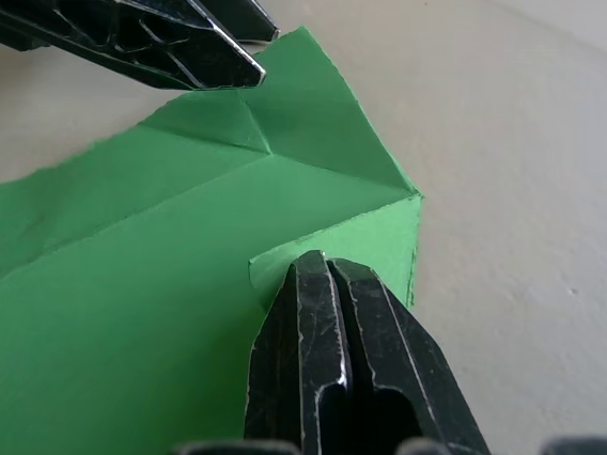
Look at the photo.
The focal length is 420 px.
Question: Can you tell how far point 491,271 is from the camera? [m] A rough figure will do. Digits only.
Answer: 0.12

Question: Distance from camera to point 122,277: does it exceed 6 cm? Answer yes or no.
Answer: yes

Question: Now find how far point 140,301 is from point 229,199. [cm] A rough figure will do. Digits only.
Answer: 4

